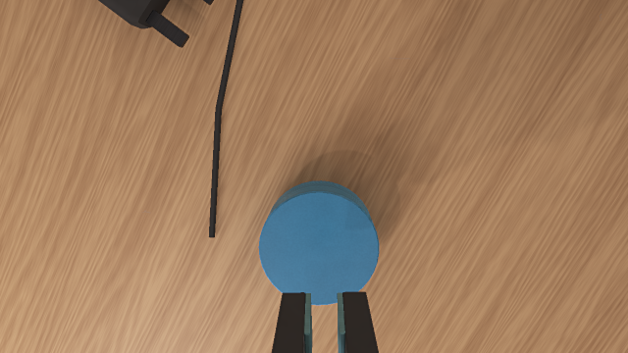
The actual distance between the cylinder located at (319, 242) and the spot at pixel (602, 194) is close to 14cm.
The cylinder located at (319, 242) has a depth from the camera of 18cm.
The spot at pixel (602, 194) has a depth from the camera of 20cm.
The spot at pixel (128, 147) lies at roughly 20cm from the camera.
The range from the camera to the spot at pixel (581, 139) is 19cm.
